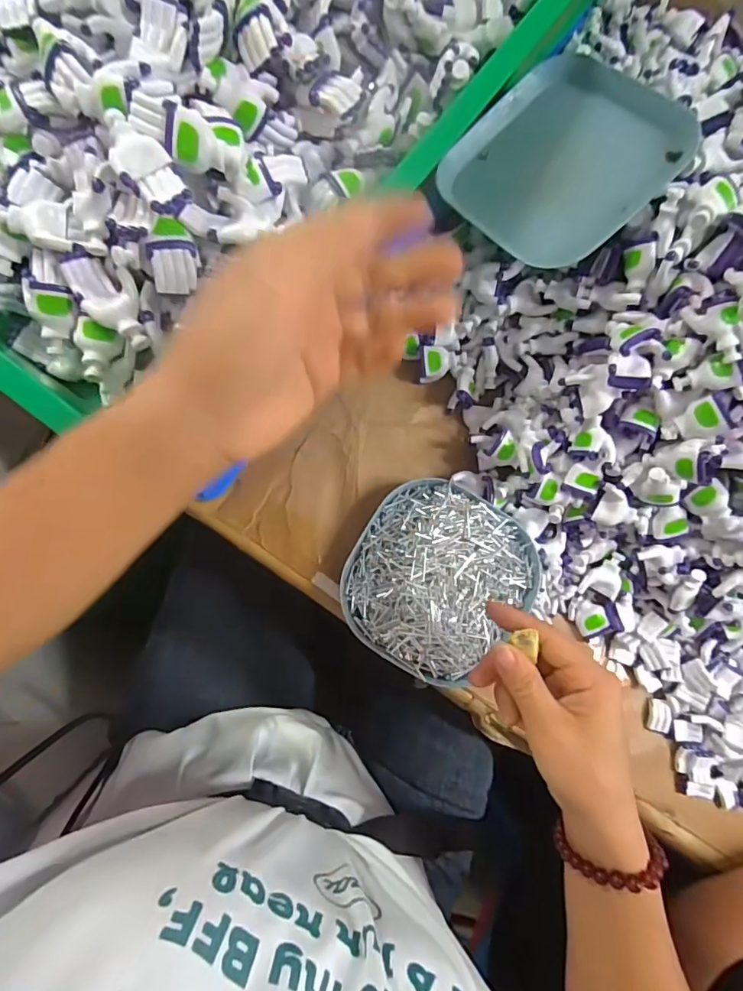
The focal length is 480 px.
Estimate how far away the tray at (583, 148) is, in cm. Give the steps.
Edges: (649, 86), (493, 243)
Real size ~ 15.8 cm
Size in the image = sqrt((649 - 493)**2 + (243 - 86)**2) = 221 px
Distance from the camera = focal length * real size / size in the image = 480 * 15.8 / 221 = 34.3 cm
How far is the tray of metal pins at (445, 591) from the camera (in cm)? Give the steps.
Edges: (489, 503), (384, 659)
Real size ~ 14.9 cm
Size in the image = sqrt((489 - 384)**2 + (659 - 503)**2) = 188 px
Distance from the camera = focal length * real size / size in the image = 480 * 14.9 / 188 = 38.0 cm
